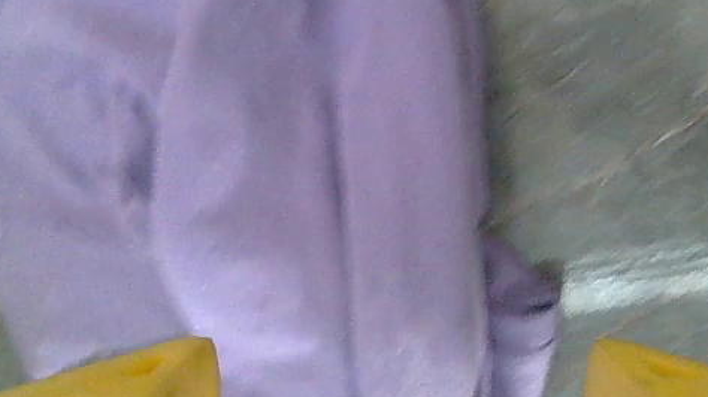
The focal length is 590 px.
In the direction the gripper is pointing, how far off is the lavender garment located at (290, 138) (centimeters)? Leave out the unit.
9.9

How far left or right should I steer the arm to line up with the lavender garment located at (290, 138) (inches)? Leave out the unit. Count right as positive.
-1.4

